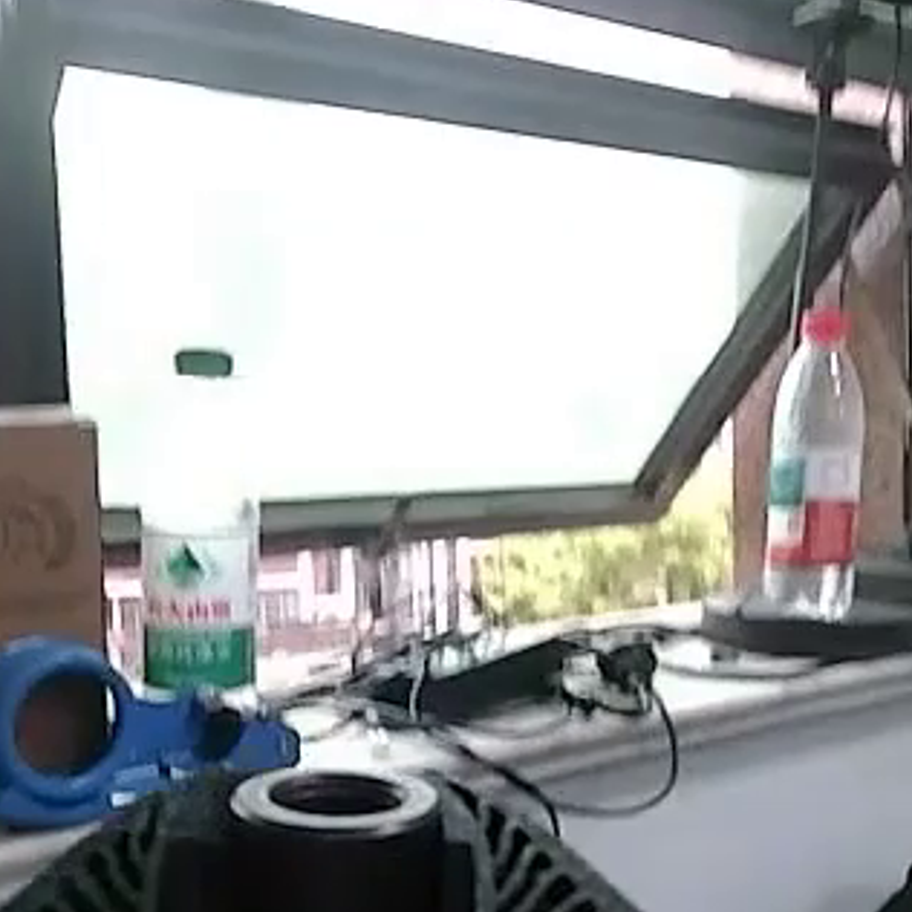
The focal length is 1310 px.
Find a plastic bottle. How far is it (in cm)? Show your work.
Position in the image: (818, 431)
Opposite edges: (807, 612), (825, 307)
Span in the image = √((825 − 807)² + (612 − 307)²) = 306 px
Actual span ≈ 20.5 cm
Distance = focal length × actual span / span in the image = 1310 × 20.5 / 306 = 87.8 cm
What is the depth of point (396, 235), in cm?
99.8
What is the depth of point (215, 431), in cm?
70.3
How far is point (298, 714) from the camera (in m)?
0.734
